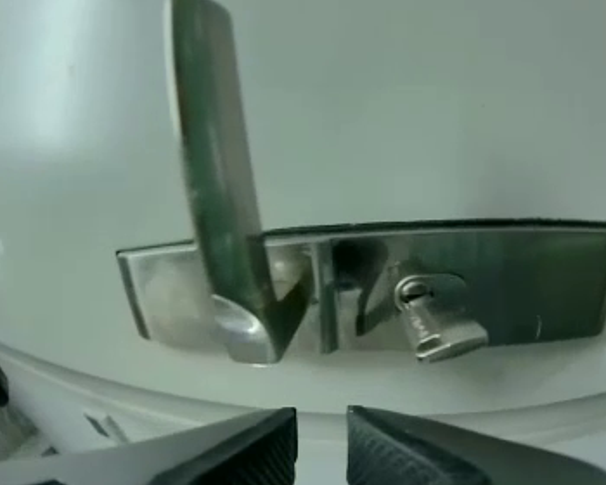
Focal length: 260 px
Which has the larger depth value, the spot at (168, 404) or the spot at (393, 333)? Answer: the spot at (168, 404)
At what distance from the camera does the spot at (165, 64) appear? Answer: 21.2 cm
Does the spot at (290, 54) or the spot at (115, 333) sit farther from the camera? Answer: the spot at (115, 333)
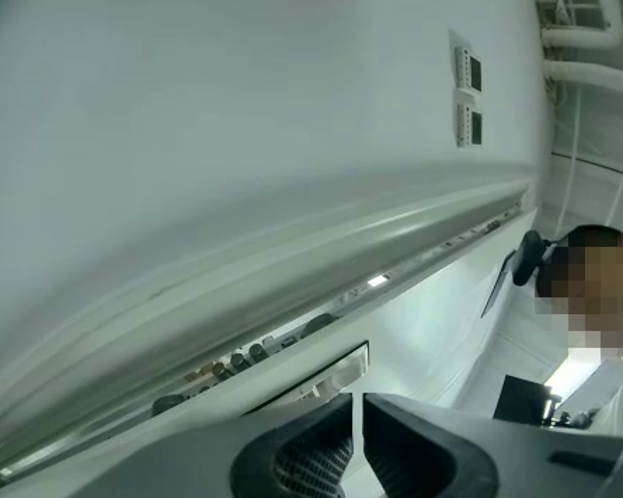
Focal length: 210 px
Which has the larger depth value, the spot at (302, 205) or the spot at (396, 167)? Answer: the spot at (396, 167)
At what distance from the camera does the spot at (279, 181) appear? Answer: 22.2 cm
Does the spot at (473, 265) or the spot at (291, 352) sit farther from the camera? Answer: the spot at (473, 265)
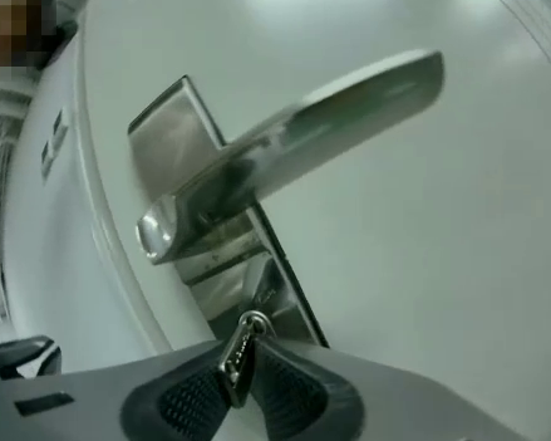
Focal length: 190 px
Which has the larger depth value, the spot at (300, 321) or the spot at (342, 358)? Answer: the spot at (300, 321)
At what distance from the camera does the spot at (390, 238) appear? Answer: 13.3 cm
